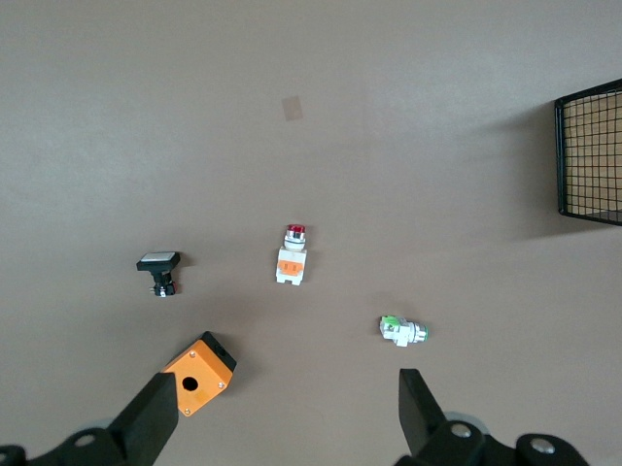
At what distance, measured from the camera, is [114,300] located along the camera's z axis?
0.556 meters

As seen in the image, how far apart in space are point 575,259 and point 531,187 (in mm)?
127

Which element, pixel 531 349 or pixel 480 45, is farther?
pixel 531 349

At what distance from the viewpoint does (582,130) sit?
49.4 cm

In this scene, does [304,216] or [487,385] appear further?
[487,385]

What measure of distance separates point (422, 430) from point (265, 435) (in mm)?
556

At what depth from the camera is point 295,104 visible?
49.9 centimetres

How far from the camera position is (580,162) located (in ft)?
1.648

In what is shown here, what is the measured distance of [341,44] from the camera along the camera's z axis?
0.484 metres

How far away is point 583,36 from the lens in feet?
1.568

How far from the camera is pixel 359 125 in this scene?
0.503 meters

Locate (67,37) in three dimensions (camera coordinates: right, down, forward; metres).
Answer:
(-0.321, -0.261, 0.487)

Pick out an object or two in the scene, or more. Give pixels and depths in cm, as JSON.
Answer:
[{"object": "red button", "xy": [293, 257], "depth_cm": 51.8}, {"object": "orange box", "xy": [200, 374], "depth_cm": 50.5}]

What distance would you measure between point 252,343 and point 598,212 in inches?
20.63

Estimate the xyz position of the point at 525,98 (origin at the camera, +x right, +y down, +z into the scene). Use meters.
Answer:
(0.279, -0.183, 0.493)

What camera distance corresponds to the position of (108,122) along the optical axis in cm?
50.7

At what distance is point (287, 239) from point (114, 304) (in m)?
0.281

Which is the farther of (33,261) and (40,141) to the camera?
(33,261)
